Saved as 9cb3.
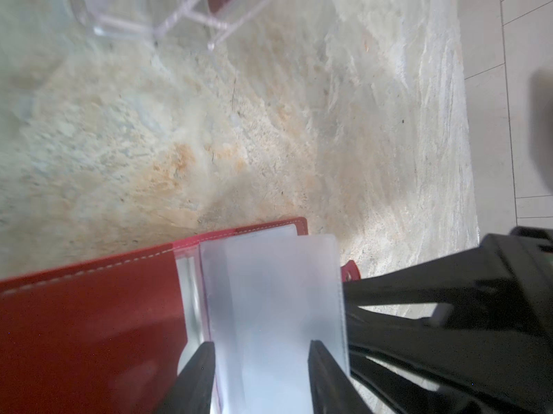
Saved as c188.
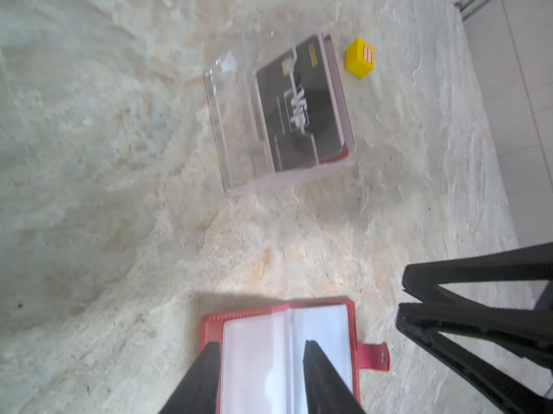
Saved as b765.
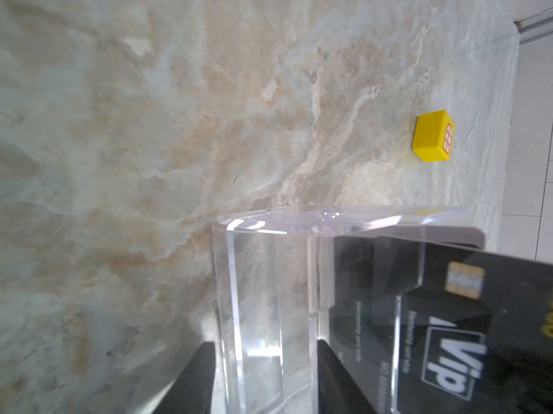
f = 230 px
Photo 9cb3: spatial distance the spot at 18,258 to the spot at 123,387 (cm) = 6.1
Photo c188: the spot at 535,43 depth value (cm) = 52.1
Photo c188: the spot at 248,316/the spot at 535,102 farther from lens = spot at 535,102
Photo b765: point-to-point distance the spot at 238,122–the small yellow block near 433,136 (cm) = 18.4
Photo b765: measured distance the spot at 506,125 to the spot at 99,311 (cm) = 60.1
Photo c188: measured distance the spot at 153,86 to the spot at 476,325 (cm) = 24.5
